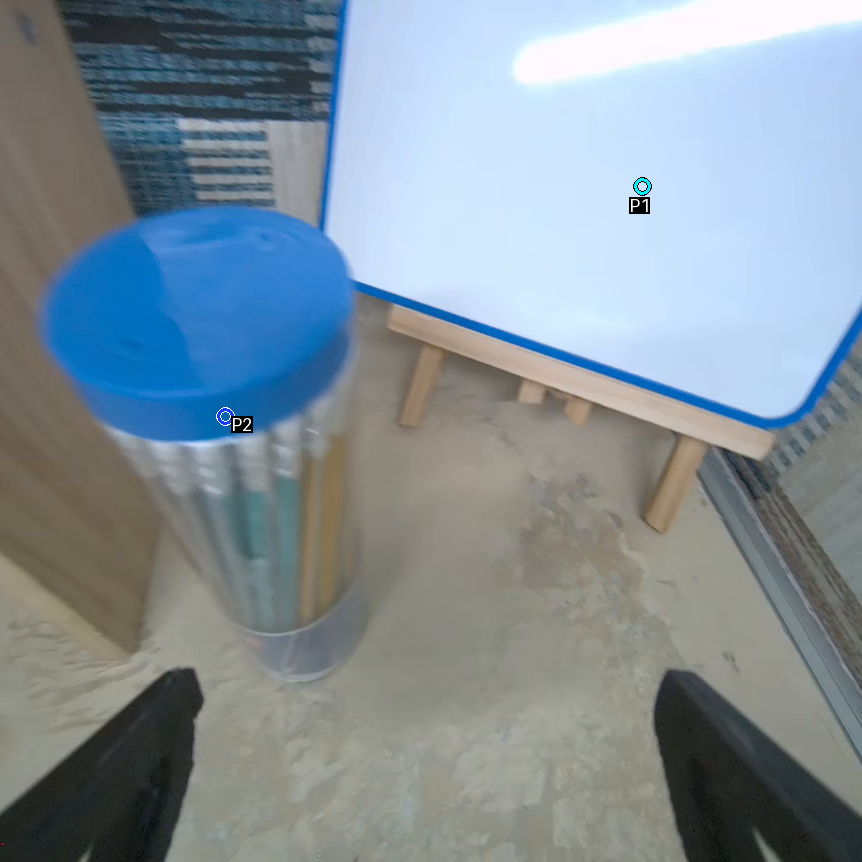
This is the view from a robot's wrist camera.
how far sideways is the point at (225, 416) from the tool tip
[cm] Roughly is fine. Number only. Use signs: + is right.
-4
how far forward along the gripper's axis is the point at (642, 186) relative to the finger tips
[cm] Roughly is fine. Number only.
21
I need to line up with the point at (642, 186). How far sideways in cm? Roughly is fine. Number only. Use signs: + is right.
11
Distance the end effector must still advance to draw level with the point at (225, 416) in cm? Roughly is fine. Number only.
3
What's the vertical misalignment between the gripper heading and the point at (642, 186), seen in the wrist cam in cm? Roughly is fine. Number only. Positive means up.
8
